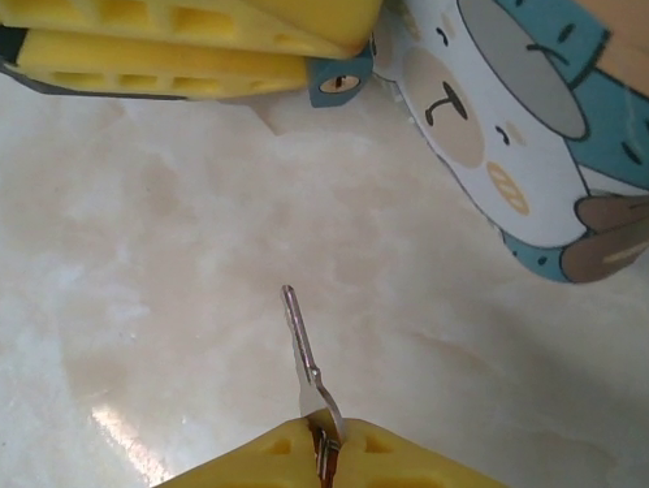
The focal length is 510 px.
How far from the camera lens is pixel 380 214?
0.517 ft

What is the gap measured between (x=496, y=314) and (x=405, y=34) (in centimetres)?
7.7

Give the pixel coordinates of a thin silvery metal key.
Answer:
(306, 358)

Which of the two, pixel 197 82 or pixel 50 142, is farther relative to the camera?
pixel 50 142

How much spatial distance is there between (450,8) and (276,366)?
0.106m

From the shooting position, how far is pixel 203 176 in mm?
176

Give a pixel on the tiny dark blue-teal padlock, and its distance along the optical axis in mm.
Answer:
[341, 81], 110 mm

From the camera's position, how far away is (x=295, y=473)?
71mm

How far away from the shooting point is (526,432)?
0.430ft

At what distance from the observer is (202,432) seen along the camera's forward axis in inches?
5.92

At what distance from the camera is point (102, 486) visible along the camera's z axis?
15.2 centimetres

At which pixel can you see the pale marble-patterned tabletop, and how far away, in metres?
[70, 277], 0.177 metres

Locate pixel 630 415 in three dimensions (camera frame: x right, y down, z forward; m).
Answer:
(0.076, 0.043, 0.127)

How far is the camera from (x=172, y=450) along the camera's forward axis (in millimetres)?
151

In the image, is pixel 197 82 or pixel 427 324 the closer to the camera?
pixel 197 82

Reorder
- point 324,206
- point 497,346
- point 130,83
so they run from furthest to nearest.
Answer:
point 324,206
point 497,346
point 130,83

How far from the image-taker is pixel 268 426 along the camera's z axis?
0.146 metres

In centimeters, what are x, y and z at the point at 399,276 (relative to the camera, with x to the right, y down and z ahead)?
(2.2, 1.0, 15.0)

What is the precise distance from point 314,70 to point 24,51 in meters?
0.055

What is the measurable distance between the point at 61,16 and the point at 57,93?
4.8 cm
